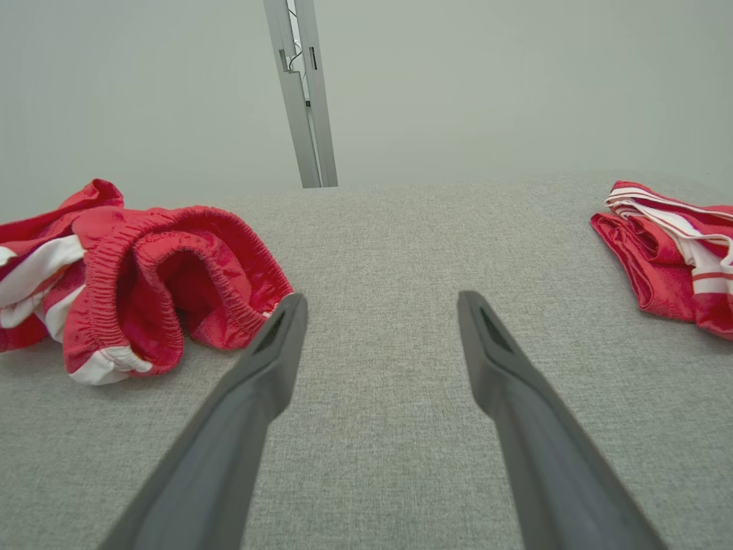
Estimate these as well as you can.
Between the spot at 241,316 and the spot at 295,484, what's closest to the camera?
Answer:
the spot at 295,484
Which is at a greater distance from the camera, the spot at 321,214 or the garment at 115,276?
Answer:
the spot at 321,214
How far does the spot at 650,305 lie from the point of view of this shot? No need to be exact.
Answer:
23 centimetres
